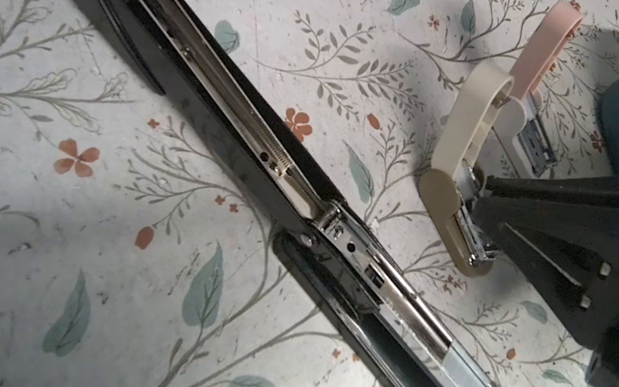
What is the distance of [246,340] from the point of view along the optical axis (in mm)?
181

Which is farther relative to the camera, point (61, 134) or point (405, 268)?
point (405, 268)

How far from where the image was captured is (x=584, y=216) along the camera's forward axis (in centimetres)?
17.1

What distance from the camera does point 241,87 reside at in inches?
6.94

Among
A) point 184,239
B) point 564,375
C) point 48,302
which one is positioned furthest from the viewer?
point 564,375

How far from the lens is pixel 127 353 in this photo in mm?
162

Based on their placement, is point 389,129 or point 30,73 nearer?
point 30,73

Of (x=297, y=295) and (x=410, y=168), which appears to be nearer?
(x=297, y=295)

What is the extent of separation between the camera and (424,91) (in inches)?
10.31

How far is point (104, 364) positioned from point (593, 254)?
199mm

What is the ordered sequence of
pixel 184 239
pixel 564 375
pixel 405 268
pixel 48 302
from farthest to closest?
pixel 564 375 > pixel 405 268 > pixel 184 239 > pixel 48 302

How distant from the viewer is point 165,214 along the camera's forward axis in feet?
0.586

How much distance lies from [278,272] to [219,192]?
0.041m

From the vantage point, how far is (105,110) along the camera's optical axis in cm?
17.8

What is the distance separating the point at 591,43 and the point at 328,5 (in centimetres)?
28.5

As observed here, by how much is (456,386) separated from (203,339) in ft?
0.356

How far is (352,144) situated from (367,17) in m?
0.078

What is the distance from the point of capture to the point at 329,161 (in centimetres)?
21.9

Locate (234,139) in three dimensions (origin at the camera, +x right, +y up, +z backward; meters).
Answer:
(-0.028, 0.020, -0.173)

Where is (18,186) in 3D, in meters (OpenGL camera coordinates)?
(-0.099, 0.002, -0.160)

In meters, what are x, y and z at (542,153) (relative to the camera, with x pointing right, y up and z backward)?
(0.156, 0.025, -0.276)

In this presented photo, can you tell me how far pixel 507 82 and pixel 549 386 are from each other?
7.02 inches

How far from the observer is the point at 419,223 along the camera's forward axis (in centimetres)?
23.6
